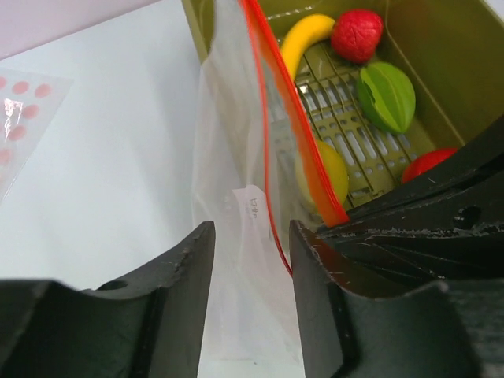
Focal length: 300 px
The gripper backs away from the banana by moving to the left.
The correct sideways move for the gripper to line up with the red berry is to the right.
